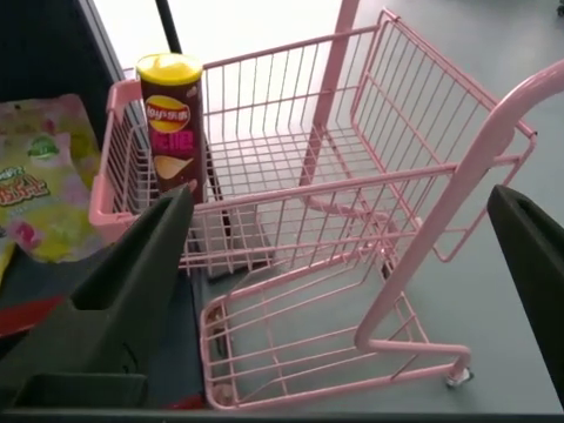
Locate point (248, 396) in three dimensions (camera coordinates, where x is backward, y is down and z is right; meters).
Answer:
(-0.892, 0.430, -0.077)

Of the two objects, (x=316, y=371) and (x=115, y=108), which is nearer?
(x=115, y=108)

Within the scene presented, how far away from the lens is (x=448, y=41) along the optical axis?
2438 mm

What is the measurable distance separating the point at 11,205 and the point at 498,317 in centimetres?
118.9

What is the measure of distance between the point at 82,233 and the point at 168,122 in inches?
11.14

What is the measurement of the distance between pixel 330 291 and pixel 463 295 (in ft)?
1.35

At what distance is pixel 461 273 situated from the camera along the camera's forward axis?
1.18 meters

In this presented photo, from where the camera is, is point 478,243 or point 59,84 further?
point 478,243

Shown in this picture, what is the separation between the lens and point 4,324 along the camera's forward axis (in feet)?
1.99

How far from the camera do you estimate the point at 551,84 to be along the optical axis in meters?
0.32

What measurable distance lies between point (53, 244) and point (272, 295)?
24.41 inches

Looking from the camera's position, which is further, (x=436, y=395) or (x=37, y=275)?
(x=436, y=395)

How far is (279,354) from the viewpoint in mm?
995

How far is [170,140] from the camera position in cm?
46.7

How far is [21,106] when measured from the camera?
603 mm

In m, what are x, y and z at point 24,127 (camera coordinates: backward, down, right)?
(-0.611, -0.129, -0.394)

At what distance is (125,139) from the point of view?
0.56 m
